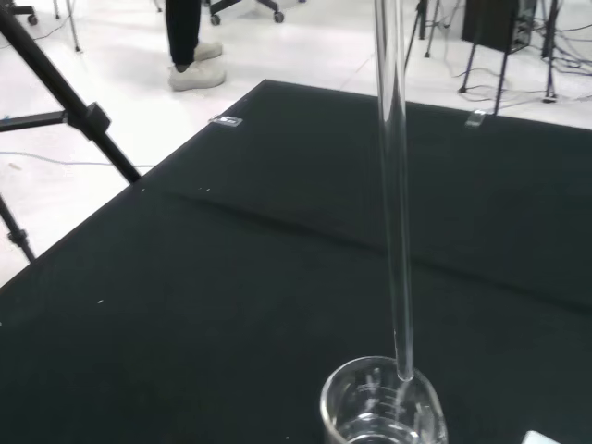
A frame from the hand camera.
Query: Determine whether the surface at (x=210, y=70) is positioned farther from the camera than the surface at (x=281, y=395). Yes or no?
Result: Yes.
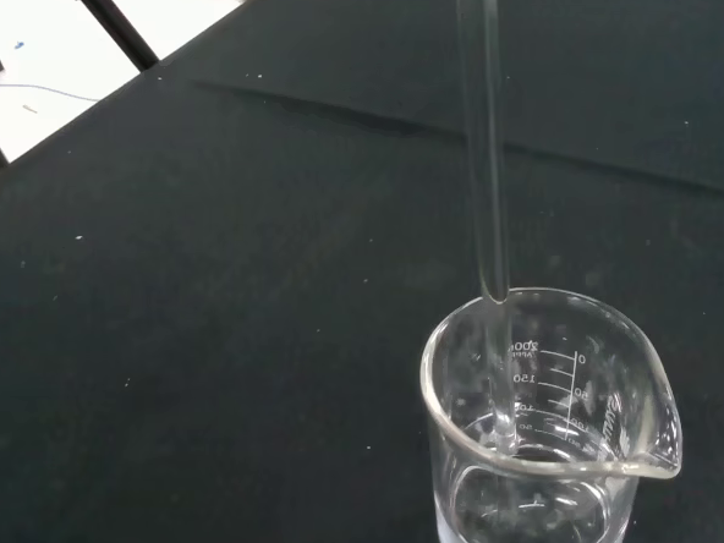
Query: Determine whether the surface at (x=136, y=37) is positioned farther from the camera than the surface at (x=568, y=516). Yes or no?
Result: Yes.
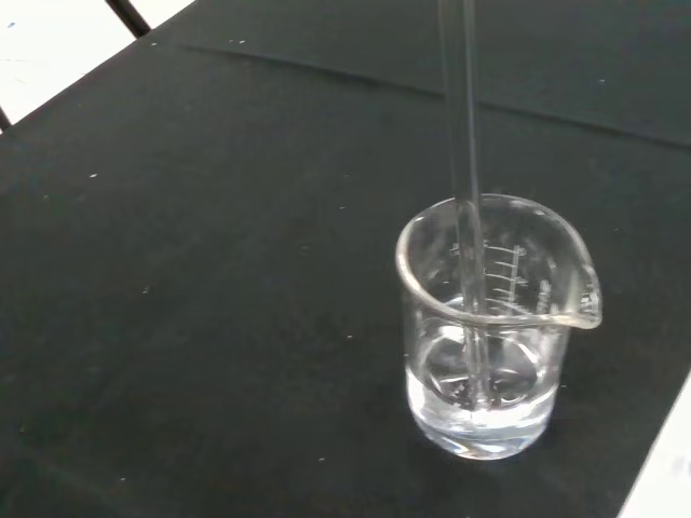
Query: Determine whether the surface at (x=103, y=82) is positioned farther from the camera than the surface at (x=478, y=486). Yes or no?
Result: Yes.
